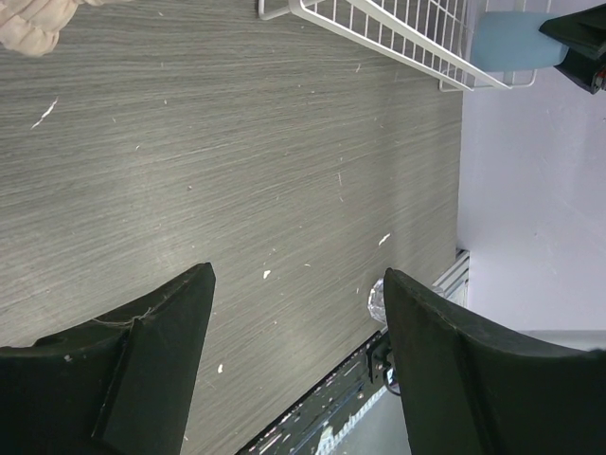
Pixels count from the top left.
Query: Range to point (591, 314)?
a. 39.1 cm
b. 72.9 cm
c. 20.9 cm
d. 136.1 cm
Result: b.
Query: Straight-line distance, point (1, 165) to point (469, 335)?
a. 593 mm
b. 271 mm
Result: b.
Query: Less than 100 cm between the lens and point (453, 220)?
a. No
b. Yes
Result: b.
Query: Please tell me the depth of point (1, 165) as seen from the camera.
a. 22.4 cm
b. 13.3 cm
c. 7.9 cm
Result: a.
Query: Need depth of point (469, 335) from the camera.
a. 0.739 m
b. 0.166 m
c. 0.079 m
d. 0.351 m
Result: c.
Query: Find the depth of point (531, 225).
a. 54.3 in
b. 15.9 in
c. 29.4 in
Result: c.
